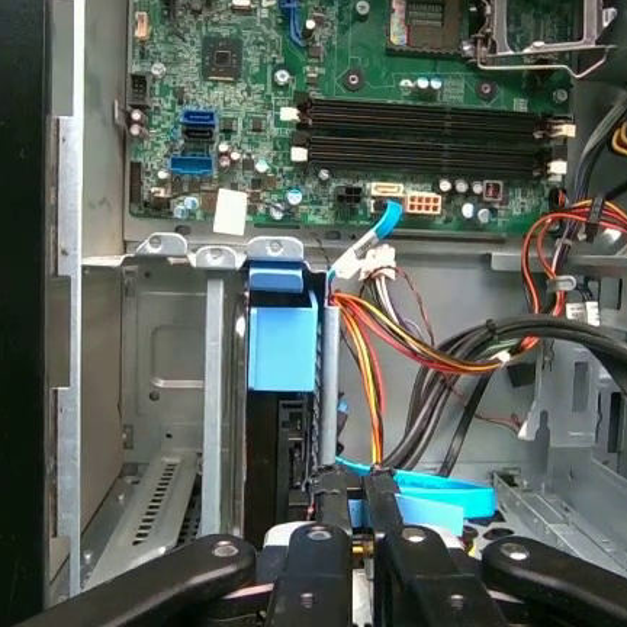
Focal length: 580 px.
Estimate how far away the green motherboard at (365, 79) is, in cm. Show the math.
True size ≈ 24.2 cm
Endpoints: (130, 74), (569, 84)
Size in the image = √((569 - 130)² + (84 - 74)²) = 439 px
Depth = focal length · true size / size in the image = 580 · 24.2 / 439 = 32.0 cm
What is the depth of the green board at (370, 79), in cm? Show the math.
True size ≈ 23.6 cm
Endpoints: (138, 79), (566, 79)
Size in the image = 566 - 138 = 428 px
Depth = focal length · true size / size in the image = 580 · 23.6 / 428 = 32.0 cm
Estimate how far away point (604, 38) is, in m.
0.298
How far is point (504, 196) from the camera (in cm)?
32.3
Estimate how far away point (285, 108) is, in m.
0.312
